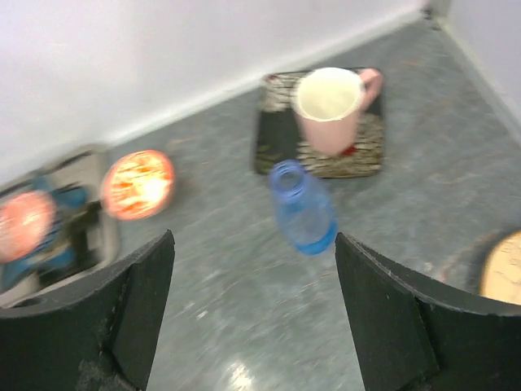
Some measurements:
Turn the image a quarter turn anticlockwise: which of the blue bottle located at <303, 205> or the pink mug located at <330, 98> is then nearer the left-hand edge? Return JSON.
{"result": "the pink mug"}

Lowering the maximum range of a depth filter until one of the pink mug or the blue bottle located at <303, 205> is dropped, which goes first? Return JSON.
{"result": "the pink mug"}

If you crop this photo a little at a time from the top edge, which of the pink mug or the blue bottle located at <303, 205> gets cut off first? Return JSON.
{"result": "the pink mug"}

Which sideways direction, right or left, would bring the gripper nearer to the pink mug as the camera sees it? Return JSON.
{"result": "right"}

